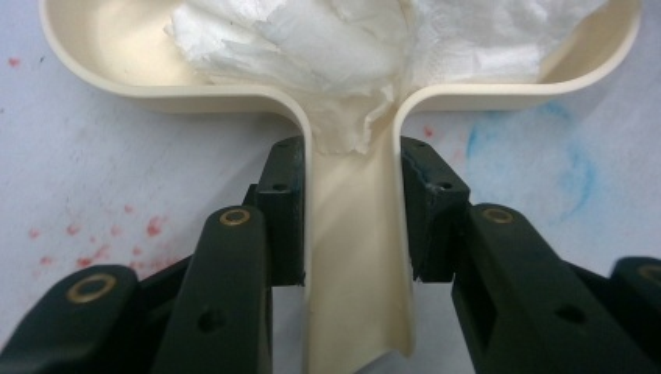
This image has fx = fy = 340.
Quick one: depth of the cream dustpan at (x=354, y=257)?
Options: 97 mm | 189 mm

97 mm

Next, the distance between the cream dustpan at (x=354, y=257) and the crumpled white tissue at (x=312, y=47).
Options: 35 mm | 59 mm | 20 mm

59 mm

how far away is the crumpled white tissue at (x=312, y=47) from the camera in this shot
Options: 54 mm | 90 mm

90 mm

